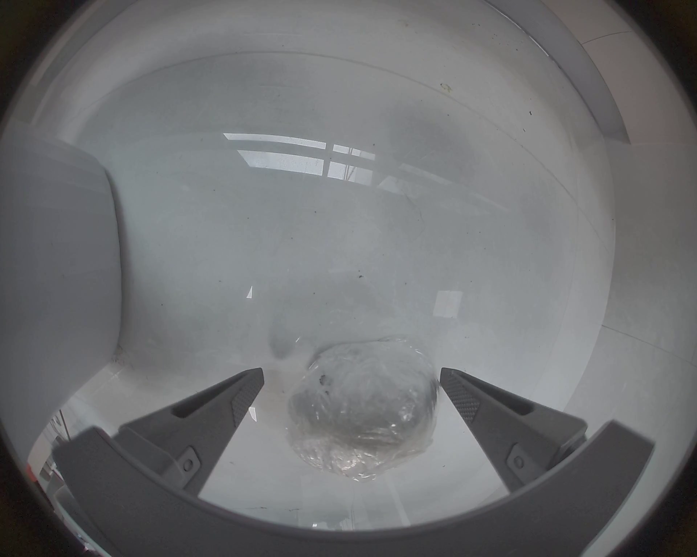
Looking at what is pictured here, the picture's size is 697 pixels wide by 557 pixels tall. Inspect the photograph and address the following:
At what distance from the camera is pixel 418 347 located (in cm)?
12.5

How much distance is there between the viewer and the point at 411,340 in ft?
0.40
